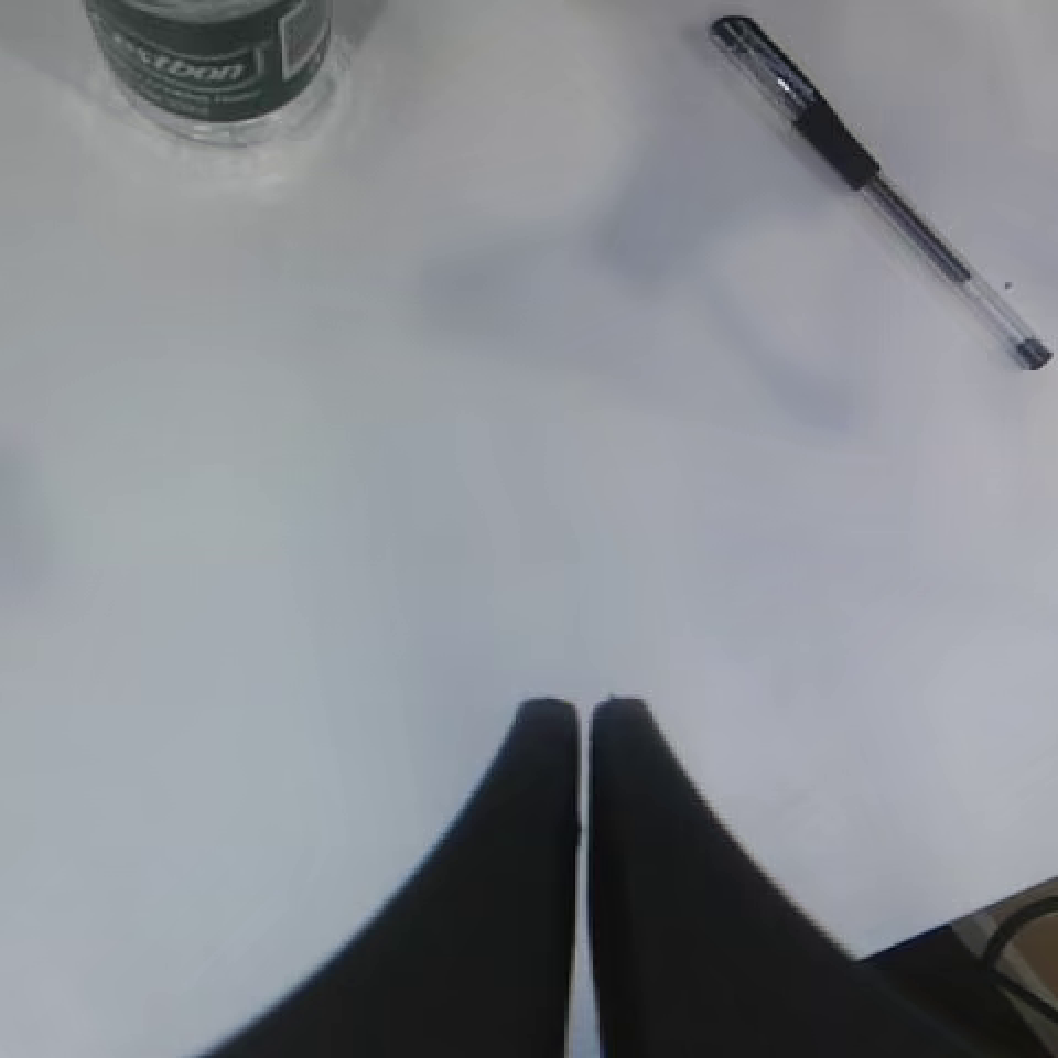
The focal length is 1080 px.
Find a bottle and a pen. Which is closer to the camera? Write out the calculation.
Bottle: at (223, 71), depth ~ 25.4 cm
Pen: at (997, 314), depth ~ 35.3 cm
Depths: 25.4 < 35.3
Answer: bottle
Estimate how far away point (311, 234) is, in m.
0.309
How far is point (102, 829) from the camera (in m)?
0.286
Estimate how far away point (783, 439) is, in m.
0.334
